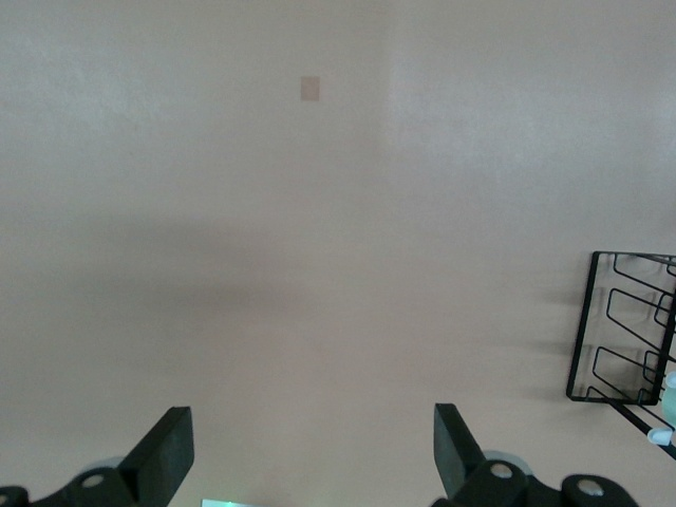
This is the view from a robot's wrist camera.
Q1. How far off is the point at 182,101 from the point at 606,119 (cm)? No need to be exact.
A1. 55

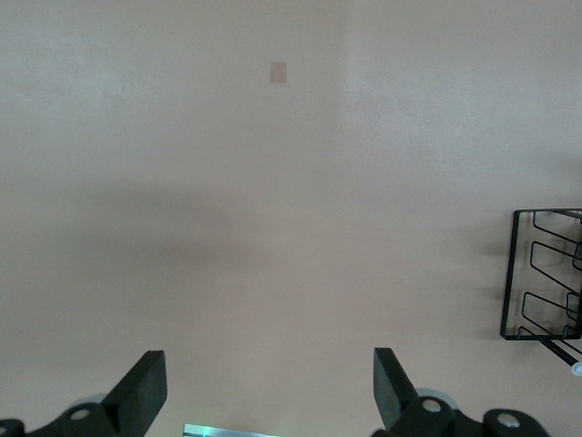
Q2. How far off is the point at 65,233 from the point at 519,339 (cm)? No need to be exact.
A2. 79

